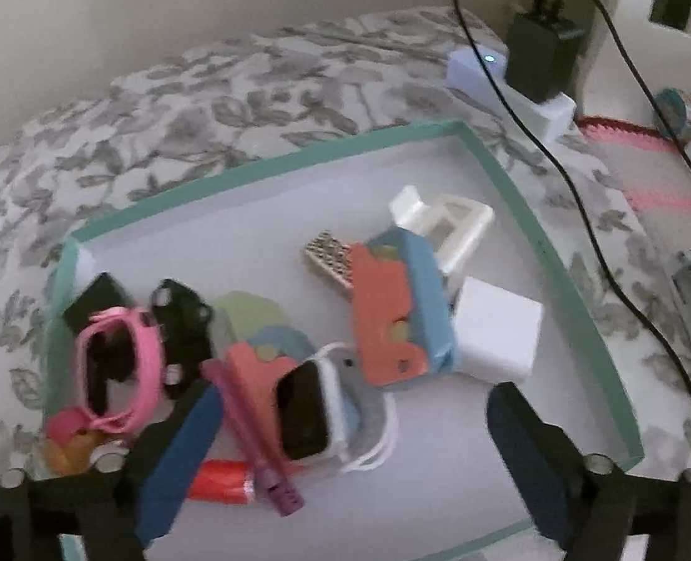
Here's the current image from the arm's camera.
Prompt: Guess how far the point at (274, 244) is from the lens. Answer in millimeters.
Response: The camera is 228 millimetres from the point at (274, 244).

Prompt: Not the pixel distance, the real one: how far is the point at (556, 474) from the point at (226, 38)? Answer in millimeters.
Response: That's roughly 569 millimetres.

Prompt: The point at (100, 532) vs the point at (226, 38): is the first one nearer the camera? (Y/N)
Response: Y

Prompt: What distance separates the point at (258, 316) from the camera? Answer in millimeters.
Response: 192 millimetres.

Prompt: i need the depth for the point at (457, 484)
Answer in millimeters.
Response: The camera is 151 millimetres from the point at (457, 484).

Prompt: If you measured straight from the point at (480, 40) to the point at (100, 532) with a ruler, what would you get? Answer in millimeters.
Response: About 477 millimetres, straight-line.

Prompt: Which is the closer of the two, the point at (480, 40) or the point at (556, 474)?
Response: The point at (556, 474) is closest.

